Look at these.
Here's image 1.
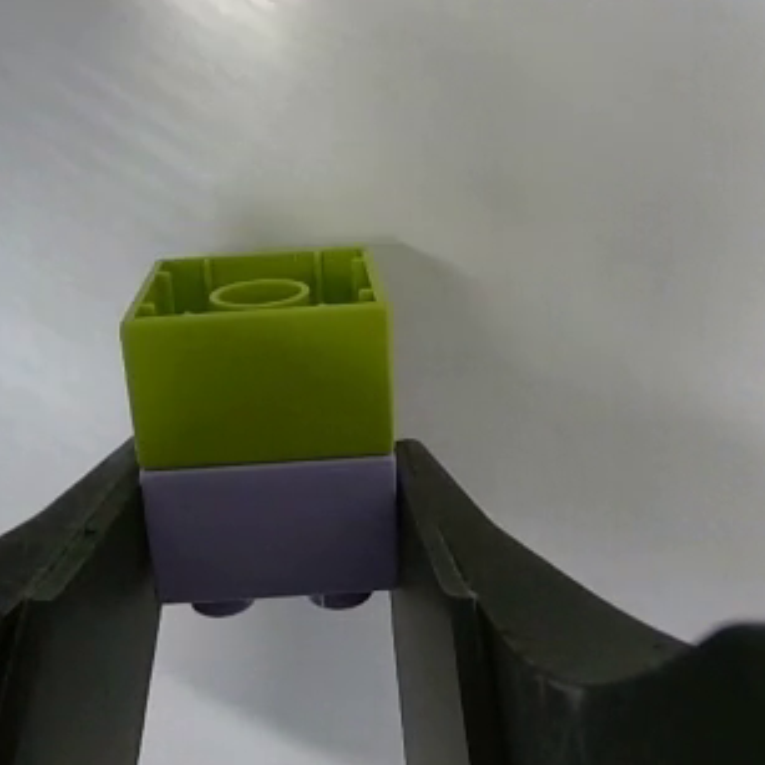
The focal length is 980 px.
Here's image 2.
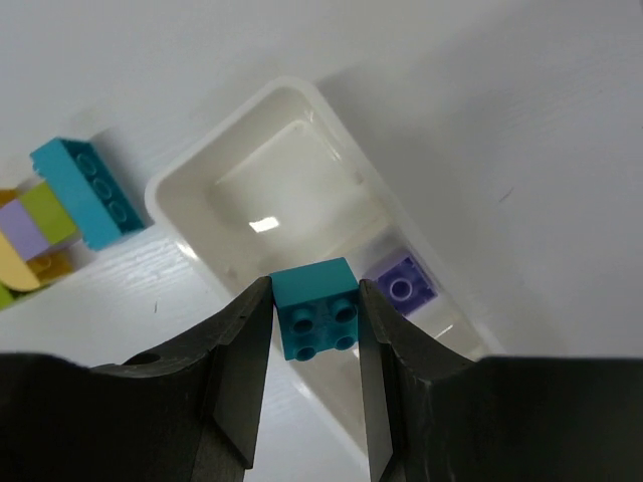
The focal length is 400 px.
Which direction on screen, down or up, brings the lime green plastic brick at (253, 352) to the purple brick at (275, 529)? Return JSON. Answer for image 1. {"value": "down"}
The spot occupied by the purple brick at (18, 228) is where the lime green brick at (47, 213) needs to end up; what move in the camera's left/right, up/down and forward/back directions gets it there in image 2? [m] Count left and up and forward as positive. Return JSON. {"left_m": 0.017, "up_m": -0.008, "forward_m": 0.001}
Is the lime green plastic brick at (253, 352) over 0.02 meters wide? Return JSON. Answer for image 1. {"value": true}
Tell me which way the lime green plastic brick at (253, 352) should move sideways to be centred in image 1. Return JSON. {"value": "right"}
